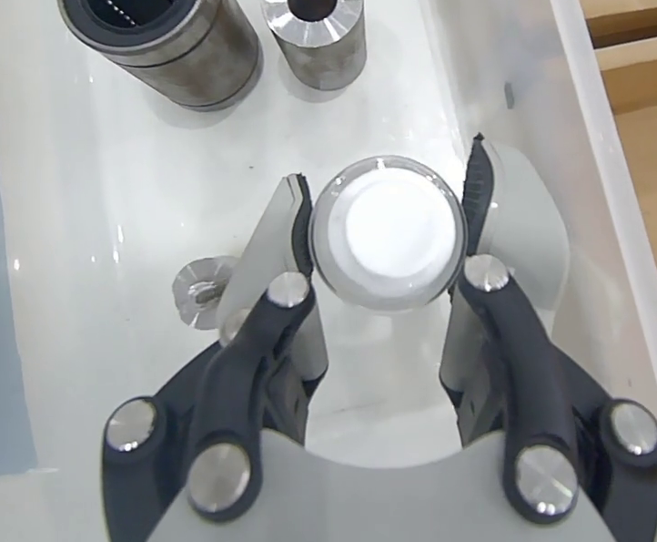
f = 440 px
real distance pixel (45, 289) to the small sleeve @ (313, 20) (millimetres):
169
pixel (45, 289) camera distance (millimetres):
219
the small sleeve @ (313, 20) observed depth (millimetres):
159
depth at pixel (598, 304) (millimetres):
118
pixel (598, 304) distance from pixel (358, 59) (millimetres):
134
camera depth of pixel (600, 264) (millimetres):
110
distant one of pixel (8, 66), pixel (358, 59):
pixel (8, 66)
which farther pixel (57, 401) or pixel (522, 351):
pixel (57, 401)
